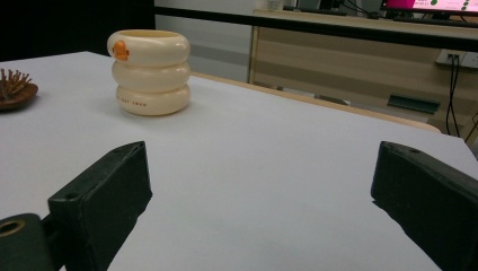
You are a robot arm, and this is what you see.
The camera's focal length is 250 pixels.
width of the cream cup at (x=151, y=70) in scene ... 10 centimeters
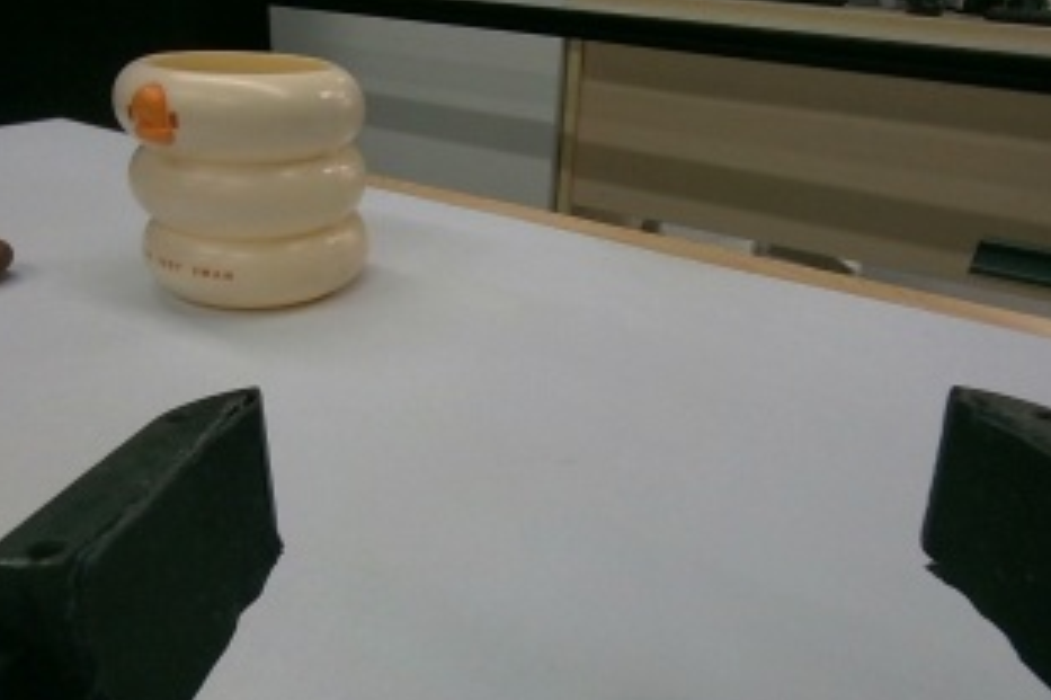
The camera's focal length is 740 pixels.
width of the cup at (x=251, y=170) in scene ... 10 centimeters
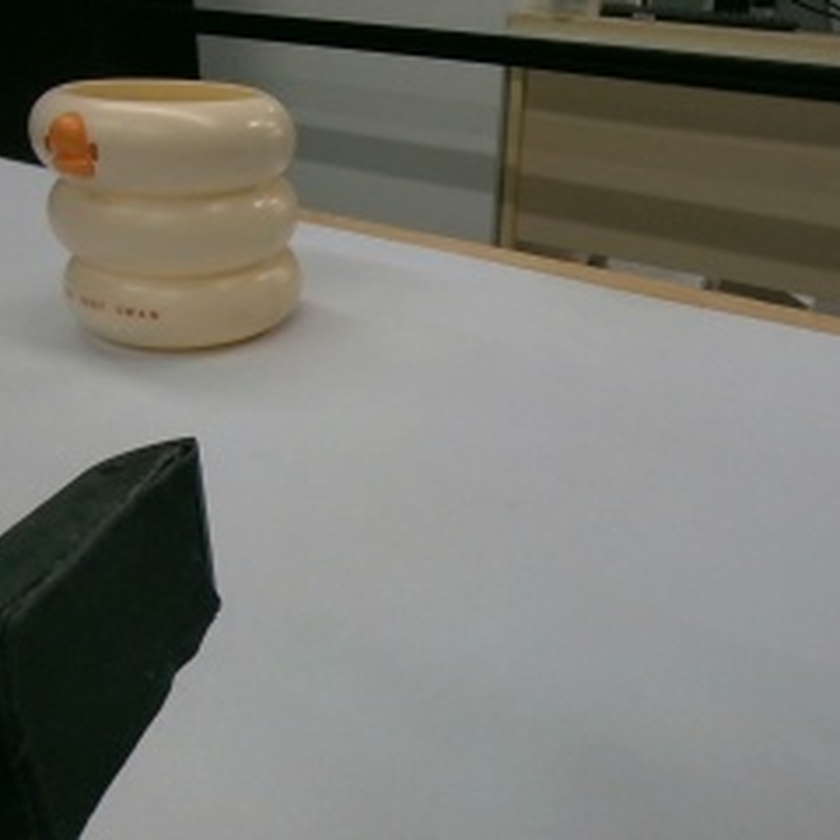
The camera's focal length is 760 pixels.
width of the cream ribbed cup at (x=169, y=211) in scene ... 10 centimeters
